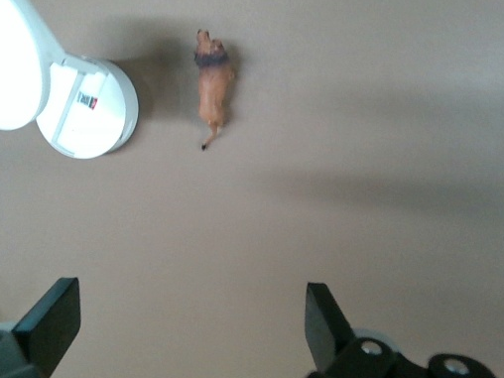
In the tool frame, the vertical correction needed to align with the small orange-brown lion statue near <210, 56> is 0.14 m up.
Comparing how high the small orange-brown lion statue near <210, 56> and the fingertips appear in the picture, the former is higher.
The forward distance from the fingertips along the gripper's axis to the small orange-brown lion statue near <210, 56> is 0.21 m.
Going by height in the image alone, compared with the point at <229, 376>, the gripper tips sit higher.
